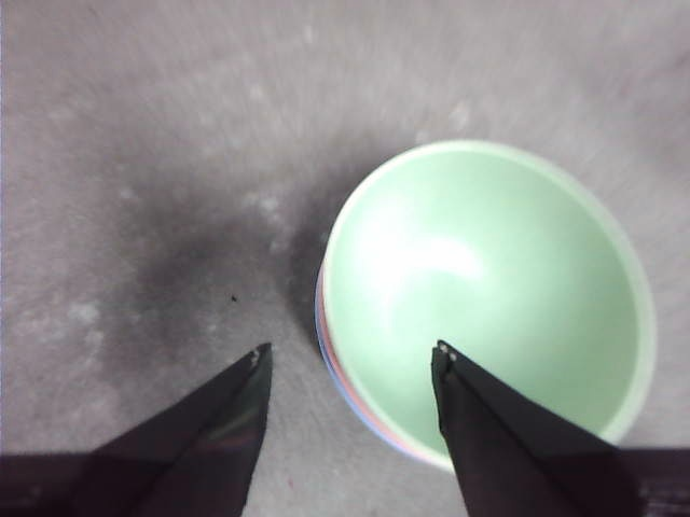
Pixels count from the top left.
The green bowl located at <485, 292>: left or right of the hand? Format: JSON

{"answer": "right"}

